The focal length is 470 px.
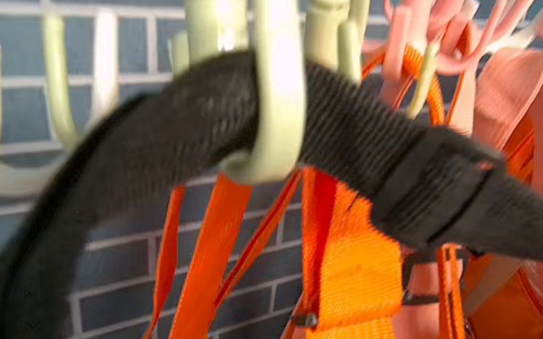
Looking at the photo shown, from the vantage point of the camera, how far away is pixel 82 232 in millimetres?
67

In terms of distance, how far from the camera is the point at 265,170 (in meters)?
0.09

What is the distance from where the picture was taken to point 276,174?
0.293 ft

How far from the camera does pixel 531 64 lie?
0.26m

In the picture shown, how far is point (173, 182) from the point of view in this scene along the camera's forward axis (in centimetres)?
8.0

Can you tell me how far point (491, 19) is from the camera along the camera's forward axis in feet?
0.77

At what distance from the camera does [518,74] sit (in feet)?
0.86

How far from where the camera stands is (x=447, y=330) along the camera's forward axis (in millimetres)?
224

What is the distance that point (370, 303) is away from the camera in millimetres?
171
